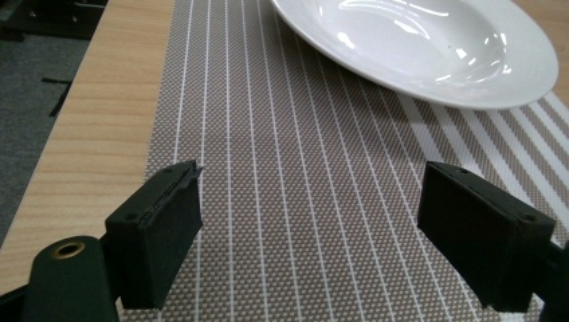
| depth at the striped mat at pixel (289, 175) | 15 cm. |
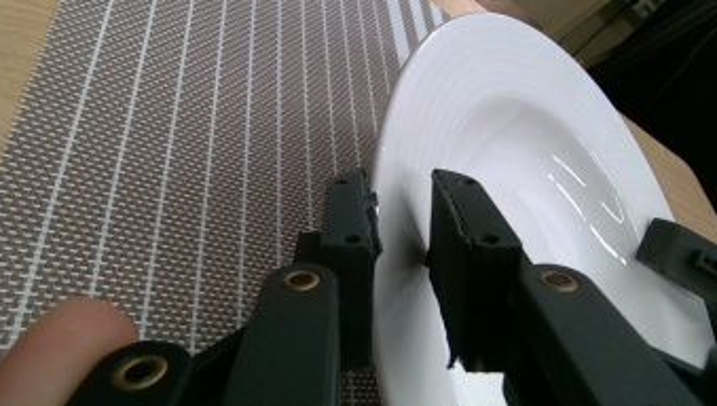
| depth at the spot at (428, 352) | 10 cm. |
